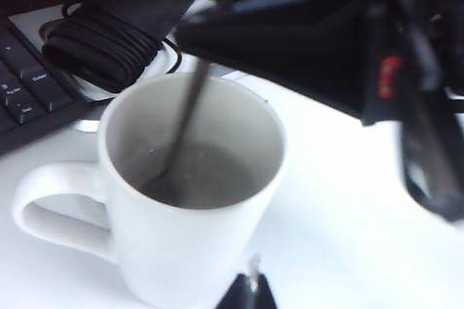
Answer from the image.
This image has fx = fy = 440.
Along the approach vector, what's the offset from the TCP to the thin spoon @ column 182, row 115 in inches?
The thin spoon @ column 182, row 115: 5.2 in.
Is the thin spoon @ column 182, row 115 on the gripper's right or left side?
The thin spoon @ column 182, row 115? left.
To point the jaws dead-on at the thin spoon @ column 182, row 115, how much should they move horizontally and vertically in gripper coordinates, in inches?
Move 2.0 in left and 1.3 in down.
